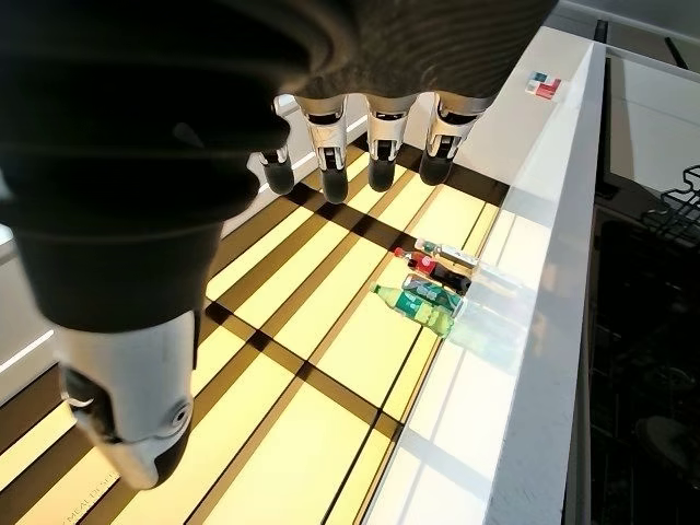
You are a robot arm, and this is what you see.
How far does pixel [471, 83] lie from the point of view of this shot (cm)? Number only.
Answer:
9.2
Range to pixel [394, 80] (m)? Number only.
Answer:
0.090
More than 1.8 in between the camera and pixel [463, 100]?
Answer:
yep
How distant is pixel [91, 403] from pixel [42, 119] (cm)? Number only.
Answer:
5.6
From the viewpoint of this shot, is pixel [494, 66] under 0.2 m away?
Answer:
yep
